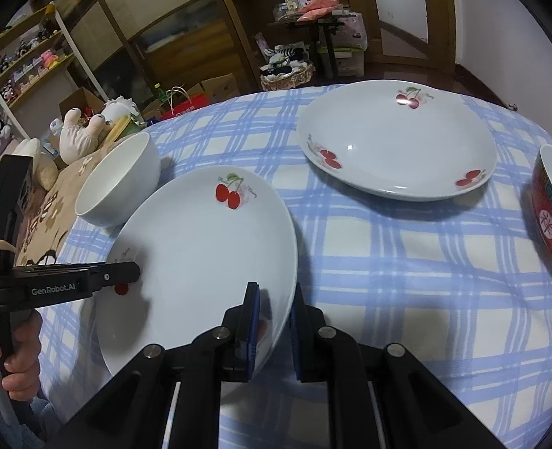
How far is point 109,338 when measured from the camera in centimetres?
12.8

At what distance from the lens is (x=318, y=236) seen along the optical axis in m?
0.142

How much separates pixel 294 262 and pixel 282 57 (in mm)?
1214

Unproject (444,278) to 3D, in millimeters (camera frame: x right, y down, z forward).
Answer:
(96, 30, 99)

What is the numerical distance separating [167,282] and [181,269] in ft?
0.057

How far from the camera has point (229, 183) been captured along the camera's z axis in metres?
0.174

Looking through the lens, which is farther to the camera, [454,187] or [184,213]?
[184,213]

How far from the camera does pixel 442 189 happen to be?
0.417ft

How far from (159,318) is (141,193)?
136 millimetres

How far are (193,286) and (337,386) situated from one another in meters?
0.133

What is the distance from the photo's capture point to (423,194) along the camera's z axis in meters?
0.112

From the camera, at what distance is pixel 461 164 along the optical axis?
14.4 cm

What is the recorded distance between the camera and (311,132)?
0.194 m

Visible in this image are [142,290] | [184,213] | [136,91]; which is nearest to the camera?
[142,290]

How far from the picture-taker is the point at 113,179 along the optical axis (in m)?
0.261

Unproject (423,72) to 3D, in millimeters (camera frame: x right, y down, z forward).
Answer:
(1128, -1171, 1143)

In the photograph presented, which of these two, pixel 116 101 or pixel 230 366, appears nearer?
pixel 230 366

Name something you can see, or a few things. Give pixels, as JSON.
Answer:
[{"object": "red patterned bowl", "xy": [548, 215]}]
